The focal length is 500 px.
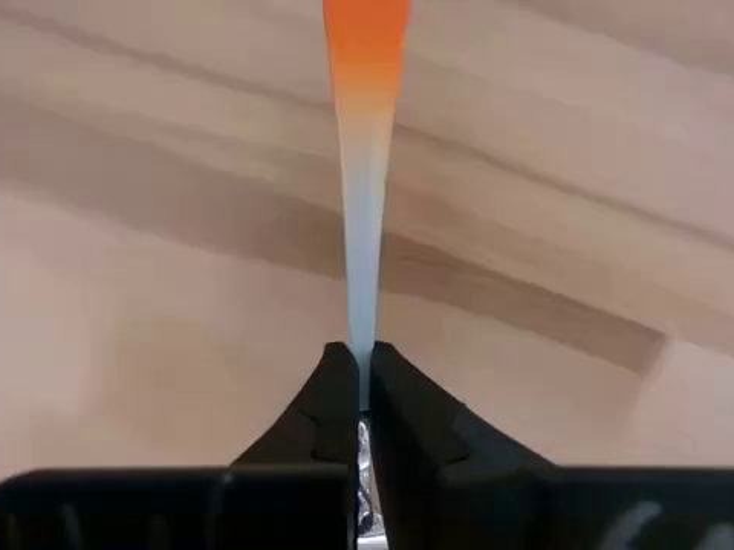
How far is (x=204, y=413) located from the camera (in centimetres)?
14.8

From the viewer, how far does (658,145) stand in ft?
0.430

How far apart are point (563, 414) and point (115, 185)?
0.472 ft

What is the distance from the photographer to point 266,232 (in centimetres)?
13.8

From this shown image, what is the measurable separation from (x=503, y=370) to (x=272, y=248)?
7.3 cm

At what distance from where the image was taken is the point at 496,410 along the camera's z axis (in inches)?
5.66

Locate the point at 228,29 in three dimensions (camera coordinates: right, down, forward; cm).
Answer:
(-3.7, -6.6, 13.0)

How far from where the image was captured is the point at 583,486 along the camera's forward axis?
0.037m

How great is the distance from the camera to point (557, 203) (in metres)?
0.134

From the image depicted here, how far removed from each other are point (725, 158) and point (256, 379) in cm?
13.7

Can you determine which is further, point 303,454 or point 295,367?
point 295,367

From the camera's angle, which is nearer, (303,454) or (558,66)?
(303,454)

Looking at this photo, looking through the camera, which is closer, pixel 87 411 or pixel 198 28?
pixel 198 28

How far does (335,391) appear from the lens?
0.080m

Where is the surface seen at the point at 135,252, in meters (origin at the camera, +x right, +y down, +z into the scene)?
(-0.069, -0.007, 0.141)

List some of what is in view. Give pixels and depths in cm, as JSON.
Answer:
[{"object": "orange-handled utensil", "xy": [366, 92], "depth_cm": 9.5}]

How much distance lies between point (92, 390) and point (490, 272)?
0.415 ft

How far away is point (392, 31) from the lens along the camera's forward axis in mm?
94
